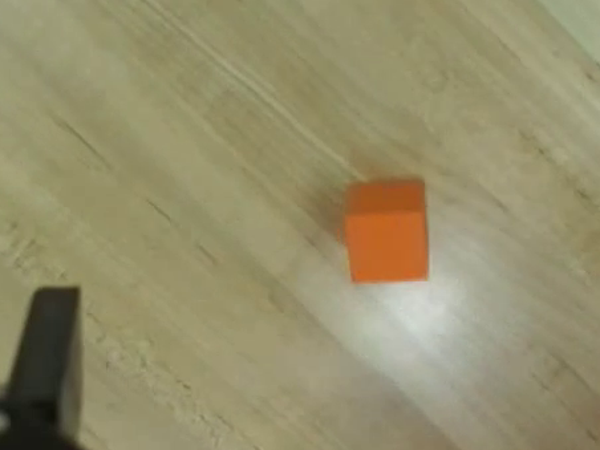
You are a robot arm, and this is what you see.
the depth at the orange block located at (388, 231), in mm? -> It's about 325 millimeters away.
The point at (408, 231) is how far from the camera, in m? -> 0.324 meters.
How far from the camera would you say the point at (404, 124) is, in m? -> Roughly 0.338 meters.
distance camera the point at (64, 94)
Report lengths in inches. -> Its depth is about 13.6 inches.
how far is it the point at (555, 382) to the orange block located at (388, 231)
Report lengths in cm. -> Roughly 9.8 centimeters in a straight line.
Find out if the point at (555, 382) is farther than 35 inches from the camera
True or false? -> False
